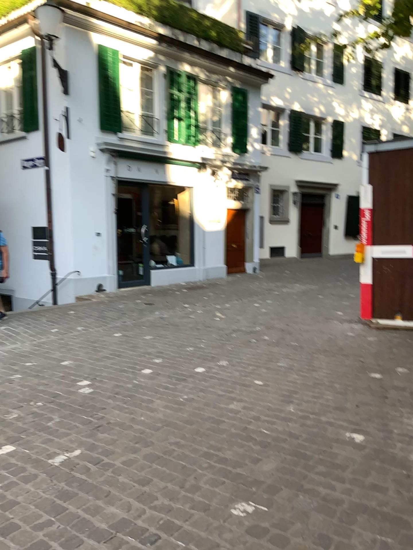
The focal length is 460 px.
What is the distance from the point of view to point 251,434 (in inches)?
116

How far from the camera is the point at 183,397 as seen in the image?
3.65 m

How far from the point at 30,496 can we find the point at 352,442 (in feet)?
6.04

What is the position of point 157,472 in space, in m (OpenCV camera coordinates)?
(-0.26, 1.11, 2.49)

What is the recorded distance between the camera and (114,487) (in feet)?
7.70

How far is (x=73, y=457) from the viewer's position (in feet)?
8.78

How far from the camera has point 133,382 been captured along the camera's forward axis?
4066 mm

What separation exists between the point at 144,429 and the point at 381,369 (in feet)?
7.72

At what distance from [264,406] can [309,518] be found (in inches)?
52.6

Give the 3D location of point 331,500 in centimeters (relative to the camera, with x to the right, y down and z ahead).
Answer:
(60, 112, 221)

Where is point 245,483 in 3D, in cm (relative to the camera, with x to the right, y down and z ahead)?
(20, 111, 237)

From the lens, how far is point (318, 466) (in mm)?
2521

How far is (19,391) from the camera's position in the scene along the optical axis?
12.9 feet

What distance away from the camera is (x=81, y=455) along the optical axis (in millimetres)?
2699

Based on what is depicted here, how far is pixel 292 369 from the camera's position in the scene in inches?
168
